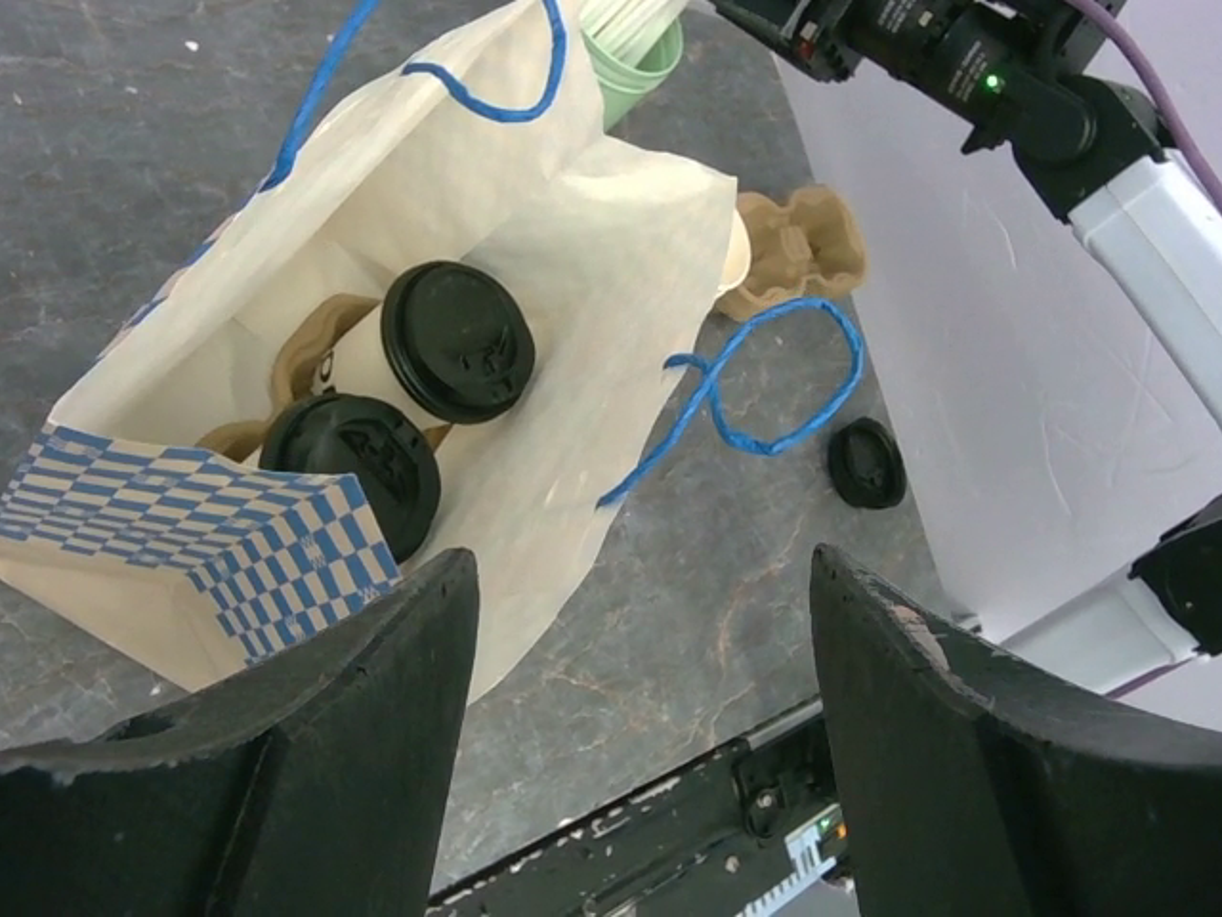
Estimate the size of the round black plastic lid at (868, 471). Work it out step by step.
True size ~ 9.1 cm
Edges: (846, 427), (886, 507)
Size in pixels = sqrt((886 - 846)**2 + (507 - 427)**2) = 89 px
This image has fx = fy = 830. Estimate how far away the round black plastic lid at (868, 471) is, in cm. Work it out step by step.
Depth = focal length * true size / size in pixels = 830 * 9.1 / 89 = 84.9 cm
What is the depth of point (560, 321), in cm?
47.4
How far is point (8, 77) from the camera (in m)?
0.454
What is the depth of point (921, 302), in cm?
90.7
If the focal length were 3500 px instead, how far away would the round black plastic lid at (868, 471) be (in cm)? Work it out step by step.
Depth = focal length * true size / size in pixels = 3500 * 9.1 / 89 = 357.9 cm
